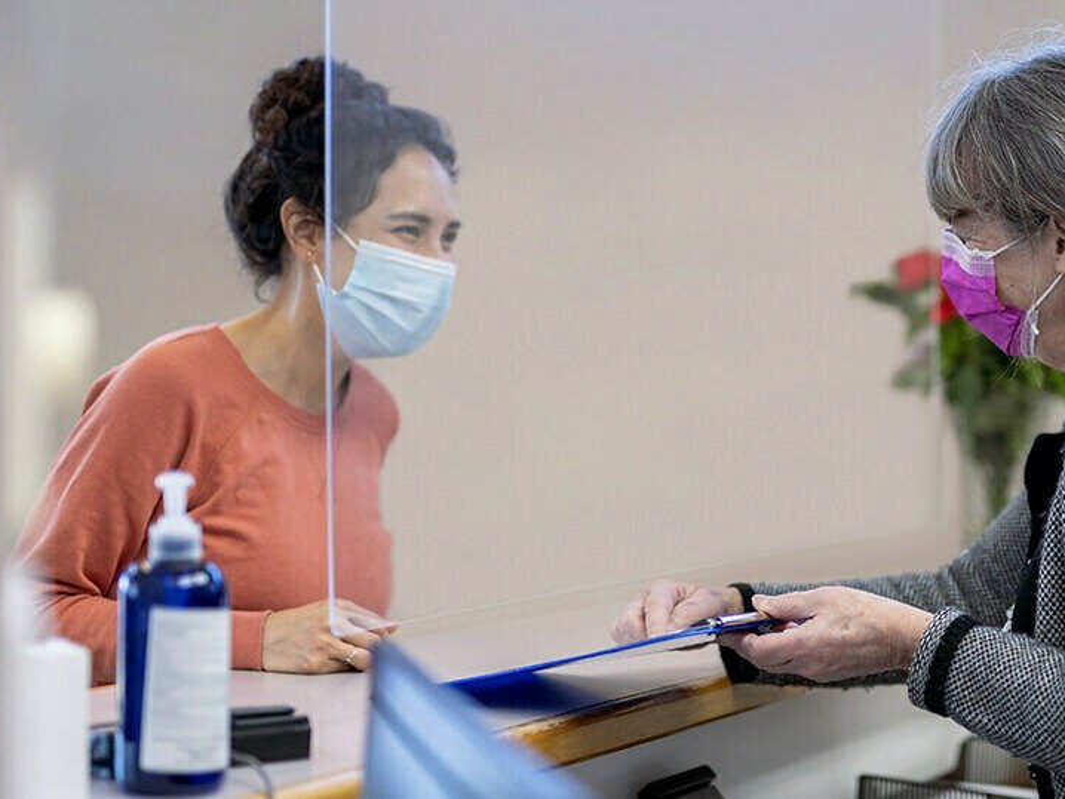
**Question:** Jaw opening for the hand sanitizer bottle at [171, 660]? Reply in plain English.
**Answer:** The hand sanitizer bottle at [171, 660] measures 6.9 cm across.

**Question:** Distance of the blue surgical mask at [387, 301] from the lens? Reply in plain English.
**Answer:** The blue surgical mask at [387, 301] sits 175.2 cm from the camera.

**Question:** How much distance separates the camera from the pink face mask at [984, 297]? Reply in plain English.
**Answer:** The pink face mask at [984, 297] is at a depth of 175.1 cm.

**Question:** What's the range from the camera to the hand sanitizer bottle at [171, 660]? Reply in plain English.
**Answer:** From the lens, the hand sanitizer bottle at [171, 660] is about 140.7 cm away.

